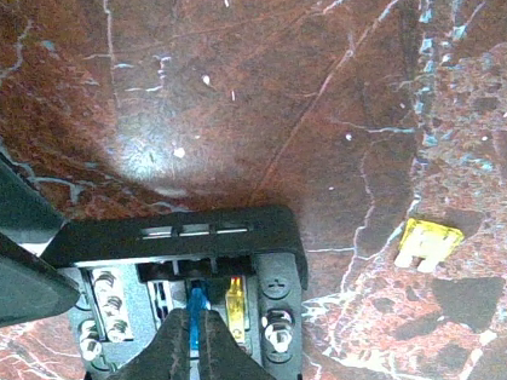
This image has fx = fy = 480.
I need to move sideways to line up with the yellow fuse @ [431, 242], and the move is 8.6 cm right.
